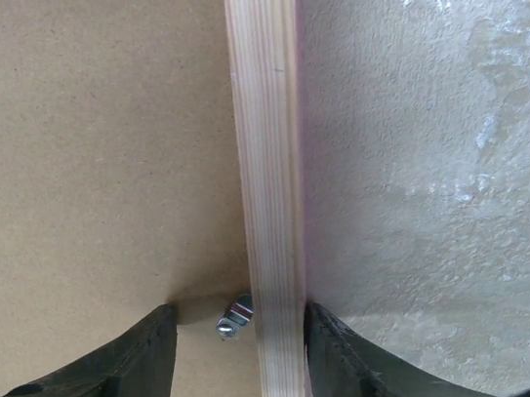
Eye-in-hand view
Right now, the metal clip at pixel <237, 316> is 0.007 metres from the gripper tips.
